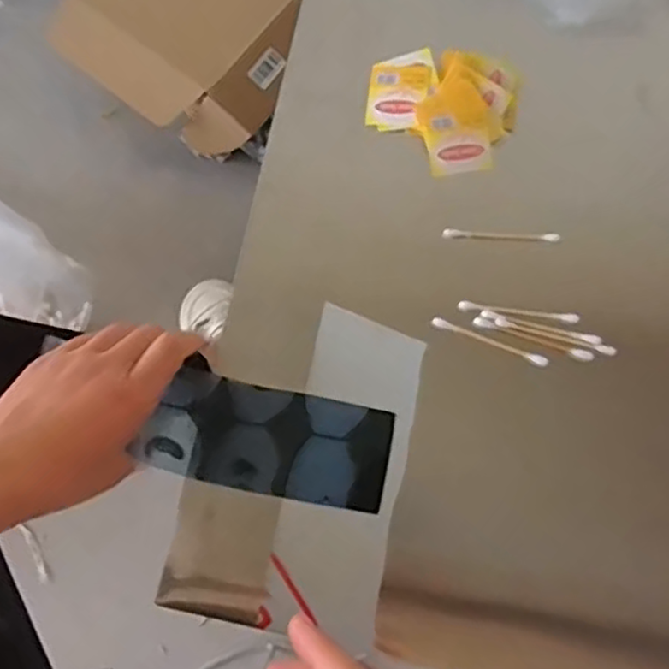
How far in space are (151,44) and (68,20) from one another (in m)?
0.113

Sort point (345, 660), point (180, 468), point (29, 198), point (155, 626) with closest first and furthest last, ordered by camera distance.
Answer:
point (345, 660), point (180, 468), point (155, 626), point (29, 198)

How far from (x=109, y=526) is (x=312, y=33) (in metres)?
0.653

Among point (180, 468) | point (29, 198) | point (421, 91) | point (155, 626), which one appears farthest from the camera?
point (29, 198)

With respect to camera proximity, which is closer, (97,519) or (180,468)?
(180,468)

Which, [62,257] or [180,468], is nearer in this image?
[180,468]

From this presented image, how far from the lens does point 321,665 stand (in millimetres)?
256

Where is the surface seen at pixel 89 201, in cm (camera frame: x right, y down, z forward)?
(-33.5, -18.2, 93.1)

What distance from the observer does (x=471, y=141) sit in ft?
1.428

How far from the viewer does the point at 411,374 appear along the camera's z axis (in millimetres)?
404

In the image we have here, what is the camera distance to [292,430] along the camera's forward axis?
0.406m

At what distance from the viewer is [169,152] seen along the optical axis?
2.971ft

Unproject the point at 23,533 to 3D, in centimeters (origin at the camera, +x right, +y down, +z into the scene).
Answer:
(-38.1, 24.4, 83.4)

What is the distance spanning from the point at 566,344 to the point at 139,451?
257 millimetres

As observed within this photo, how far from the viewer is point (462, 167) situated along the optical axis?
434 millimetres

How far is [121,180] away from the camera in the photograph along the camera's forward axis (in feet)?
3.070

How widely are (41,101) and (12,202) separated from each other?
156 millimetres

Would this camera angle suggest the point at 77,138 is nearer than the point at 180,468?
No

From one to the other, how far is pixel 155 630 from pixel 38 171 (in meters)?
0.622

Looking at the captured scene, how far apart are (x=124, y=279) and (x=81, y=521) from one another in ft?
1.066

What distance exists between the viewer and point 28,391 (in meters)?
0.362

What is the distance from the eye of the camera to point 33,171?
36.89 inches

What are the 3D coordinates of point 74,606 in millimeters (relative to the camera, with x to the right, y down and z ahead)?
(-312, 327, 819)
